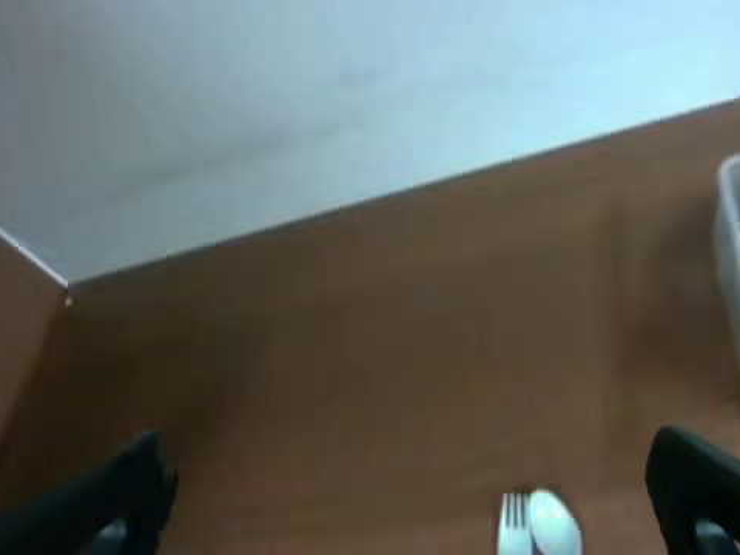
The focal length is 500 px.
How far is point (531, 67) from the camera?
563mm

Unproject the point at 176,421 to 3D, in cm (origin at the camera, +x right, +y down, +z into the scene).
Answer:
(-21.1, 15.9, 56.9)

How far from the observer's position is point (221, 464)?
0.516 m

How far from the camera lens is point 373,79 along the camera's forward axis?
574mm

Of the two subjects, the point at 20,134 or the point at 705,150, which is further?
the point at 20,134

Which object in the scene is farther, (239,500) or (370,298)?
(370,298)

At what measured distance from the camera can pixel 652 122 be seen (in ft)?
2.018

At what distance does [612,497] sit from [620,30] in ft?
1.594

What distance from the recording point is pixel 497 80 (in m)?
0.575

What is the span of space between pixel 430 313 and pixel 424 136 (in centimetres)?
23.3

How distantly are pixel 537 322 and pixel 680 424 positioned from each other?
156mm

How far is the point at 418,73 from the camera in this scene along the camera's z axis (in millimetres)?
569

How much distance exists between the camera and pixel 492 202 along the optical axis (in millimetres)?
620

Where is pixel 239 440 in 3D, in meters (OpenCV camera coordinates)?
(-0.132, 0.167, 0.527)

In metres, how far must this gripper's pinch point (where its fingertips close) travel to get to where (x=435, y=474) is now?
0.371

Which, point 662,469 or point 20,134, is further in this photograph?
point 20,134

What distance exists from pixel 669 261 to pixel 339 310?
36.2 centimetres

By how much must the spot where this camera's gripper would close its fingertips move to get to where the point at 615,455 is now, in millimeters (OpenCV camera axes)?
(194, 113, 297)

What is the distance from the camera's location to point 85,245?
2.442 ft

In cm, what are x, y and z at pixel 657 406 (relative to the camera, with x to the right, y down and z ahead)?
(24.6, 11.0, 40.4)

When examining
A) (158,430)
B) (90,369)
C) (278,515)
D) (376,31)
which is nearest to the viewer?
(278,515)

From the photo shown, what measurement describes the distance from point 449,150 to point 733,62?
356 millimetres

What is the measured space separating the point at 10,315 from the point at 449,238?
589mm

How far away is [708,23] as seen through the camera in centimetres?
52.8

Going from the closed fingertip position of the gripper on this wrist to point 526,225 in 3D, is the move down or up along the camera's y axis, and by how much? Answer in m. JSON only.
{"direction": "up", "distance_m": 0.095}

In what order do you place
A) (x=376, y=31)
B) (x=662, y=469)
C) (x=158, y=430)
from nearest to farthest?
(x=662, y=469), (x=376, y=31), (x=158, y=430)

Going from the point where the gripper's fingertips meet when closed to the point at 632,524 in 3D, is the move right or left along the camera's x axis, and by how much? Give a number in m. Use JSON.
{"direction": "right", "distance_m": 0.191}
